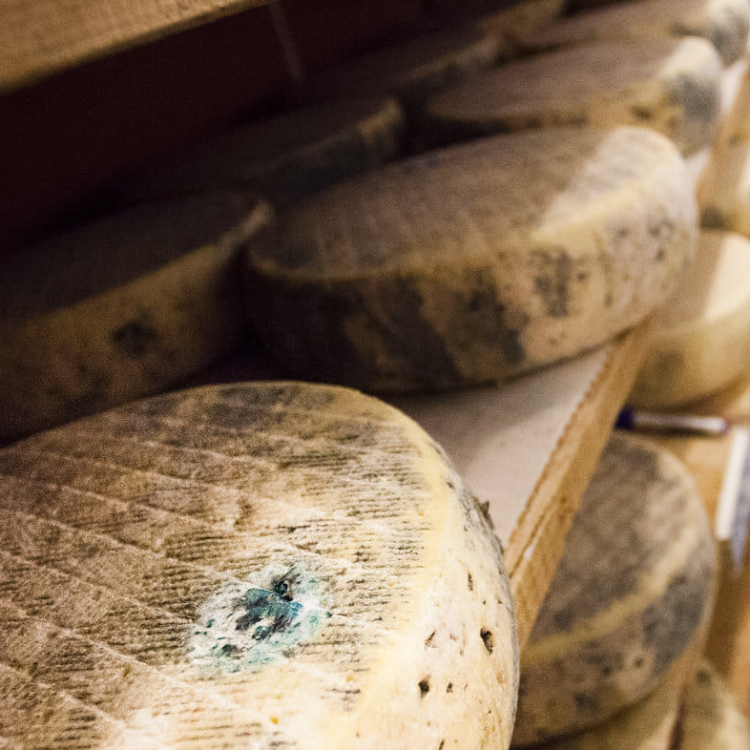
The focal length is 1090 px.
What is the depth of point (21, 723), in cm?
38.0
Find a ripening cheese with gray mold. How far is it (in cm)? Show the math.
Pixel: (477, 261)
Opposite edges: (254, 316), (696, 206)
Size in pixels = sqrt((696 - 254)^2 + (316 - 206)^2) = 455 px
True size ≈ 23.5 cm
Depth = focal length * true size / size in pixels = 1090 * 23.5 / 455 = 56.3 cm
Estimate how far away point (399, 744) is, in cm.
37.7
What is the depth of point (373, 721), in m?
0.372
